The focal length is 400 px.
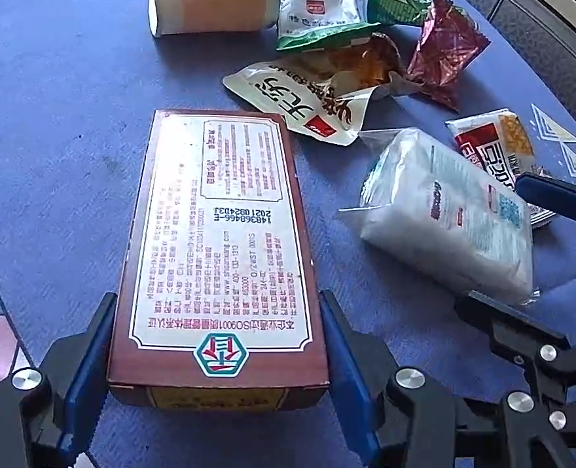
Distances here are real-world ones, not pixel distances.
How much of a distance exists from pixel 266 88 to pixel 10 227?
0.519 ft

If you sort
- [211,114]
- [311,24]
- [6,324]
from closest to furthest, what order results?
[6,324]
[211,114]
[311,24]

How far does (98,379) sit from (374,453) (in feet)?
0.216

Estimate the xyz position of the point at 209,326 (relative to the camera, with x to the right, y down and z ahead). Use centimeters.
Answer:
(-2.1, 2.5, 10.6)

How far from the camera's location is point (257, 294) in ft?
0.377

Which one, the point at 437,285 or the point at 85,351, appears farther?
the point at 437,285

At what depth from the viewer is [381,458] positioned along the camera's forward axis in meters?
0.071

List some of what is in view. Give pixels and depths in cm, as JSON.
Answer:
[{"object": "brown box", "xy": [222, 245], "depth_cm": 12.4}]

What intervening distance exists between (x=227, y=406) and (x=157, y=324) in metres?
0.031

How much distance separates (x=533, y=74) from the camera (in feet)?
1.376

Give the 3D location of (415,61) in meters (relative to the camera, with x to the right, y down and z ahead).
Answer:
(0.101, -0.126, 0.273)

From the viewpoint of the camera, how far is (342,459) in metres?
0.136

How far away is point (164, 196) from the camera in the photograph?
131 mm

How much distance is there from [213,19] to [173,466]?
0.767 ft

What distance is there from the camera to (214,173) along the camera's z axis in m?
0.142

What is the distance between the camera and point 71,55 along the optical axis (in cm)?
19.6

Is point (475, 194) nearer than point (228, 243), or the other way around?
point (228, 243)

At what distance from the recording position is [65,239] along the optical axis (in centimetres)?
14.2
